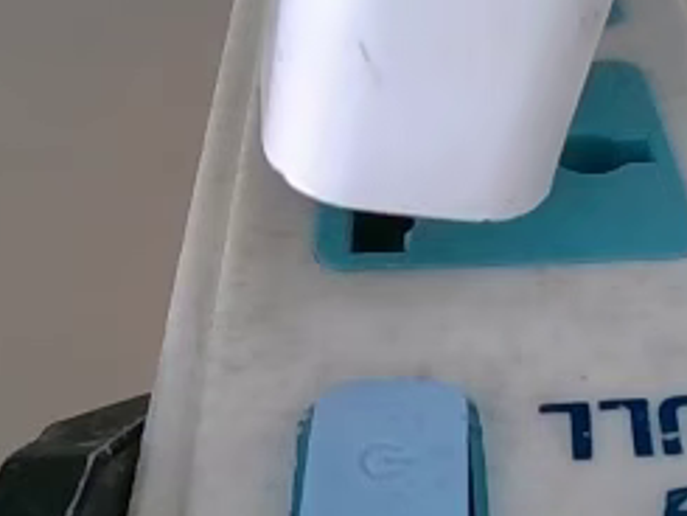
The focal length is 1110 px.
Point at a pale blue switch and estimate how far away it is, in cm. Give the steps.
Location: (385, 464)
Edges: (298, 501), (469, 501)
Size in pixels = 469 − 298 = 171 px
Actual size ≈ 1.1 cm
Depth = focal length × actual size / size in pixels = 1110 × 1.1 / 171 = 7.1 cm
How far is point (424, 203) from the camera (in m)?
0.082
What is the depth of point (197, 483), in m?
0.075
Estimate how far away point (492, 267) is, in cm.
9.0
